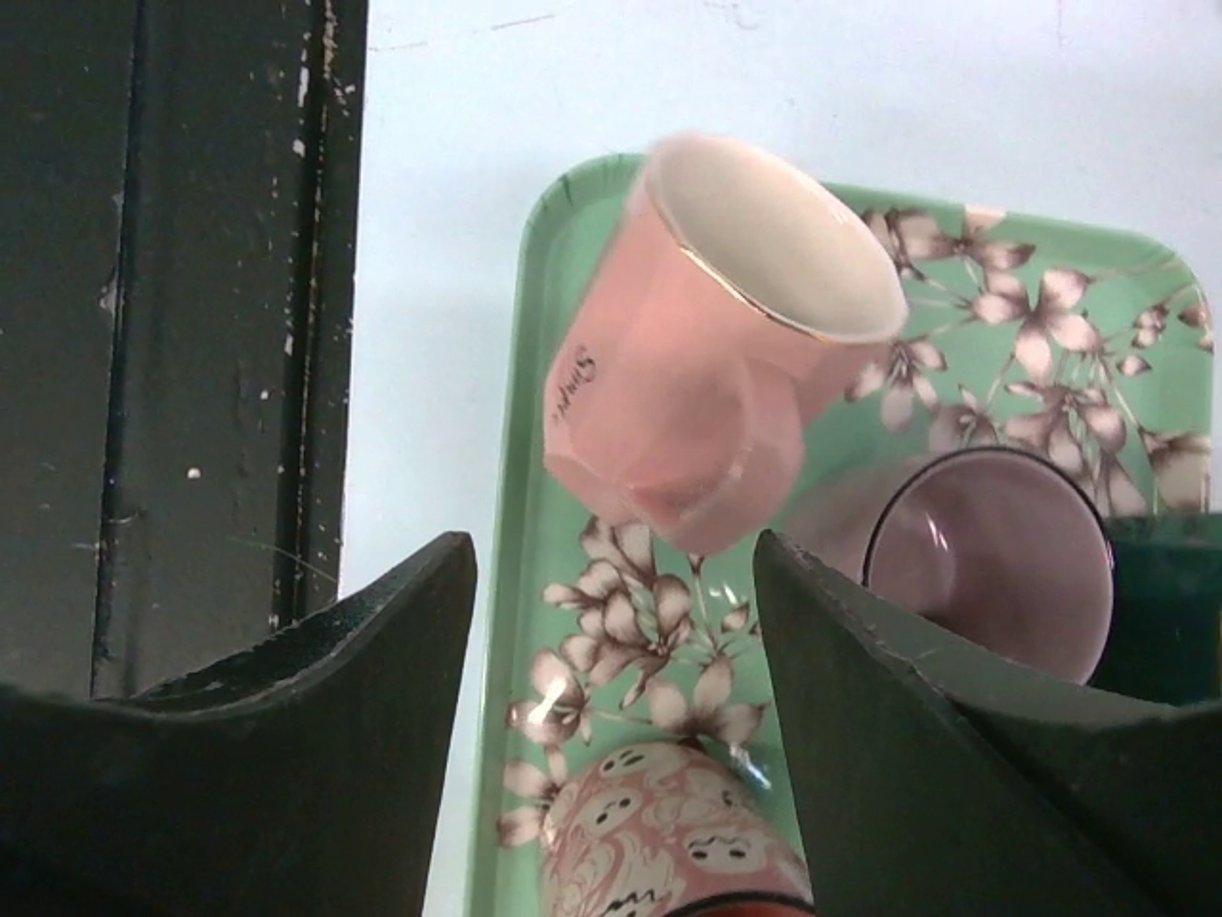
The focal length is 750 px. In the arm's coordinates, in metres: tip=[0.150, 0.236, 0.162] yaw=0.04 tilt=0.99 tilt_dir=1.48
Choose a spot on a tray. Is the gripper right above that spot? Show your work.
Tray: at (1058, 339)
Going straight down, the gripper lands at: (549, 538)
Gap right in the image: about 0.228 m
Gap up in the image: about 0.086 m
Image right, in the arm's axes = (cos(yaw), sin(yaw)) = (cos(0.04), sin(0.04)) = (0.999, 0.040)
Image up, in the arm's axes = (-sin(yaw), cos(yaw)) = (-0.040, 0.999)
Move = gap right * image right + gap up * image up = 0.228 * (0.999, 0.040) + 0.086 * (-0.040, 0.999) = (0.224, 0.095) m
Target = tip + move = (0.150, 0.236) + (0.224, 0.095) = (0.374, 0.331) m
Distance to move = sqrt(0.224^2 + 0.095^2) = 0.243 m
Lined up (within 0.02 m)? 0.243 >= 0.02, so no
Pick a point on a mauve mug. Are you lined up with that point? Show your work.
Mauve mug: at (978, 539)
Going straight down, the gripper lands at: (549, 538)
Gap right in the image: about 0.159 m
Gap up in the image: about -0.002 m
Image right, in the arm's axes = (cos(yaw), sin(yaw)) = (cos(0.04), sin(0.04)) = (0.999, 0.040)
Image up, in the arm's axes = (-sin(yaw), cos(yaw)) = (-0.040, 0.999)
Move = gap right * image right + gap up * image up = 0.159 * (0.999, 0.040) + (-0.002) * (-0.040, 0.999) = (0.159, 0.004) m
Target = tip + move = (0.150, 0.236) + (0.159, 0.004) = (0.309, 0.240) m
Distance to move = sqrt(0.159^2 + 0.004^2) = 0.159 m
Lined up (within 0.02 m)? 0.159 >= 0.02, so no
